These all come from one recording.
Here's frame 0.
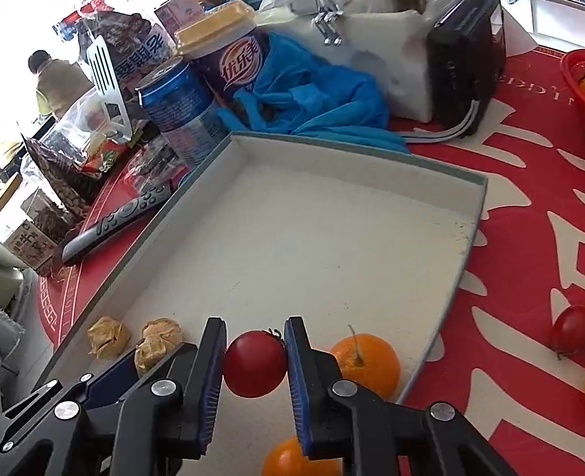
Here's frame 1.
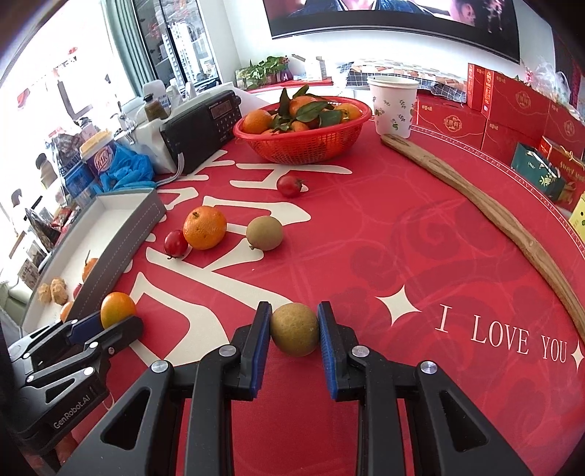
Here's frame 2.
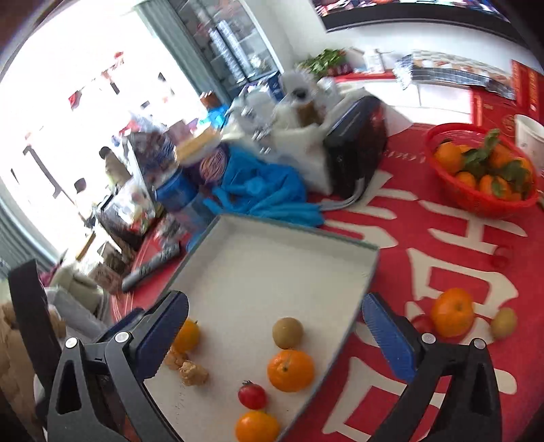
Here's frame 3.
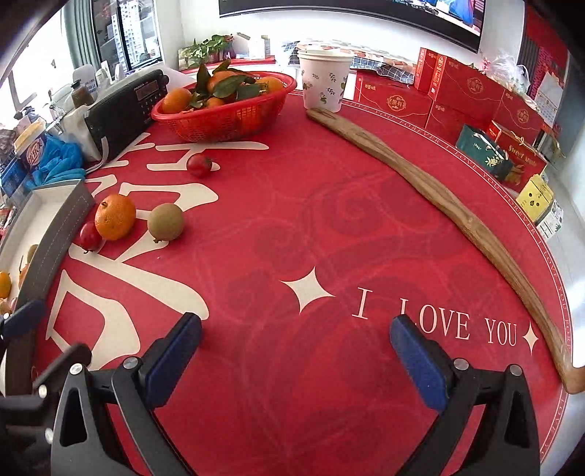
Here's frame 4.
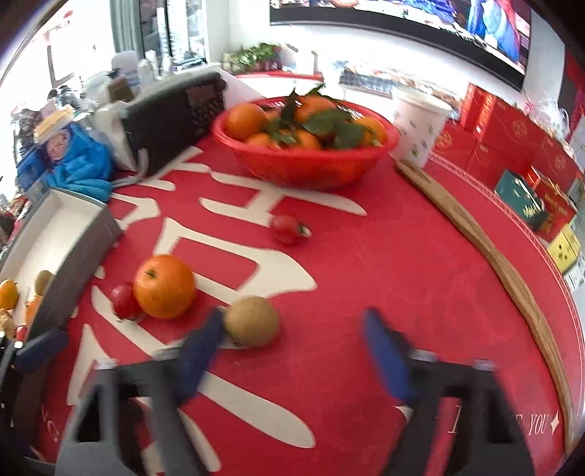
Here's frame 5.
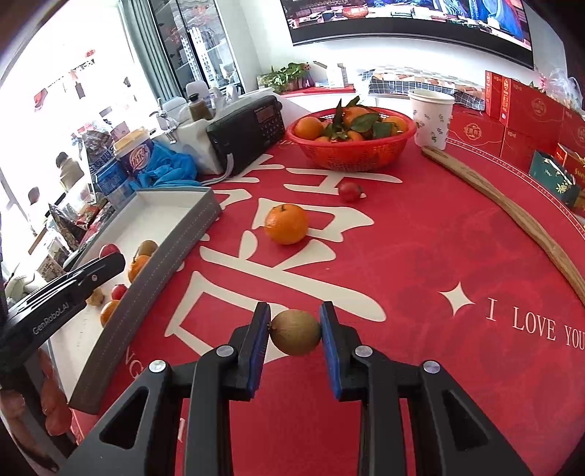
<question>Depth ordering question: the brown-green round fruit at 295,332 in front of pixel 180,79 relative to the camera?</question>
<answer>yes</answer>
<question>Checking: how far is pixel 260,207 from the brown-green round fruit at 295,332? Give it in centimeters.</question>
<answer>17.2</answer>
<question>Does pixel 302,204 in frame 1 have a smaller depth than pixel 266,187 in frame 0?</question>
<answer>yes</answer>
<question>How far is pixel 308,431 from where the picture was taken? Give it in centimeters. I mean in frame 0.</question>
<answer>6.7</answer>
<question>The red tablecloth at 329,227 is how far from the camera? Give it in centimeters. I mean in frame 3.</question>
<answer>14.8</answer>
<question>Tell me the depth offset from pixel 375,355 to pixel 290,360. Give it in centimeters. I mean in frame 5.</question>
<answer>6.0</answer>
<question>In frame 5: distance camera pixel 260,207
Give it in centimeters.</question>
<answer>24.6</answer>
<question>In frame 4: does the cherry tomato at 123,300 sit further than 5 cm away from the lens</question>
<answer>yes</answer>
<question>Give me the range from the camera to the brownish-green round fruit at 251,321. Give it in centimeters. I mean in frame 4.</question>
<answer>10.0</answer>
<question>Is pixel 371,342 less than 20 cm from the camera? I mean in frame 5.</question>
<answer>yes</answer>
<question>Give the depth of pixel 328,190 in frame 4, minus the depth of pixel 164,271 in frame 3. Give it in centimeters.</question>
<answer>6.1</answer>
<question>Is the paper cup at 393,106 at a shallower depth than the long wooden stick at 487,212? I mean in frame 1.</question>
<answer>no</answer>
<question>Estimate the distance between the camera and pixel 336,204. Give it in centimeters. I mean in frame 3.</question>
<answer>16.0</answer>
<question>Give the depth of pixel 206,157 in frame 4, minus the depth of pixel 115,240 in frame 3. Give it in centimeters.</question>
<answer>8.7</answer>
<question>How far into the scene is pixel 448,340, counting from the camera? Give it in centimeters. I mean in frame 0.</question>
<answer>14.5</answer>
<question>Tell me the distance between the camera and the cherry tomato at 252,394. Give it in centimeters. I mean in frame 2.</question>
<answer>12.6</answer>
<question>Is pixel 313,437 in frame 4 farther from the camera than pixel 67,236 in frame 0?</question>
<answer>no</answer>
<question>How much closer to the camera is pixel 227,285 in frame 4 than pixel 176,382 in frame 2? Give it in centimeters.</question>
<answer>3.7</answer>
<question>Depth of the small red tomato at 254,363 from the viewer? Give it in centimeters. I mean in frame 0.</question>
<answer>10.4</answer>
